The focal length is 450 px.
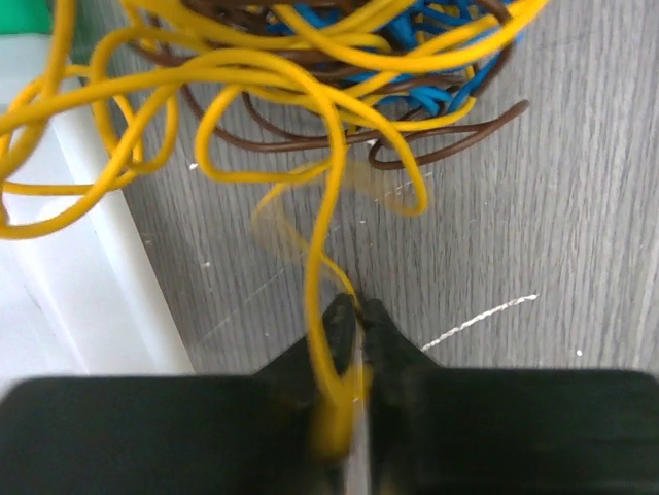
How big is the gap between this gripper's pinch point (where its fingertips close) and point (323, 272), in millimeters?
15

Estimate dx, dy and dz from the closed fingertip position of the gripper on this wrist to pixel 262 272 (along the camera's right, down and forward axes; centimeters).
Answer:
(-3.2, -1.0, 0.8)

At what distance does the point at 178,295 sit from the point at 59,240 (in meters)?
0.053

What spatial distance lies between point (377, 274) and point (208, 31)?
86 millimetres

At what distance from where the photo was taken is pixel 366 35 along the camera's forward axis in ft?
0.328

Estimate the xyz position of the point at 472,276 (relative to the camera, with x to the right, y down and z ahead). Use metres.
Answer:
(0.046, 0.009, 0.140)

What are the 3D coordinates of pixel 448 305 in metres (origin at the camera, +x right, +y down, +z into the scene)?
(0.040, 0.019, 0.145)

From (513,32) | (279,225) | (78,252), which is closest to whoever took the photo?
(513,32)

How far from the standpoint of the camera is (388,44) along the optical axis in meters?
0.104

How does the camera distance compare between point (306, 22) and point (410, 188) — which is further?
point (410, 188)

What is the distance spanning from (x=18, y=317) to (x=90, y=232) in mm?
93

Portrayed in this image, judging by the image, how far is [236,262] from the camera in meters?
0.158

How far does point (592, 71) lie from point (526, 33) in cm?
2.0

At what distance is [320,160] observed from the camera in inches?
5.42

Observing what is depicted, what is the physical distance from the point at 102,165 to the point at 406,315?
10.1 cm

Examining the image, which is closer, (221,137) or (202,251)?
(221,137)

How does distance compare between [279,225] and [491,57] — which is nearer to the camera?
[491,57]

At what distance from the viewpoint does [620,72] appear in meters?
0.111

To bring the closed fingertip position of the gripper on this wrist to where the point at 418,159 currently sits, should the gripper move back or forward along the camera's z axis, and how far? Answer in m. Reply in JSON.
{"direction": "back", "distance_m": 0.021}

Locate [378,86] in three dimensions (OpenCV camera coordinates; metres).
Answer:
(0.012, -0.038, 0.103)

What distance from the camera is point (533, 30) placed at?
113 millimetres

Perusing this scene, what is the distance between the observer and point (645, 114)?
0.113 meters

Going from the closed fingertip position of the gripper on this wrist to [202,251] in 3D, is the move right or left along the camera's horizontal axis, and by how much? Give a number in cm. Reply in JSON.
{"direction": "left", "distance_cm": 5.3}

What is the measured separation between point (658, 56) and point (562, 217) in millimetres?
47

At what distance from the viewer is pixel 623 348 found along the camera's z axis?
0.447 feet

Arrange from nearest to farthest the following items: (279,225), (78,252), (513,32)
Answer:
(513,32) → (78,252) → (279,225)

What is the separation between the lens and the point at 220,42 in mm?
97
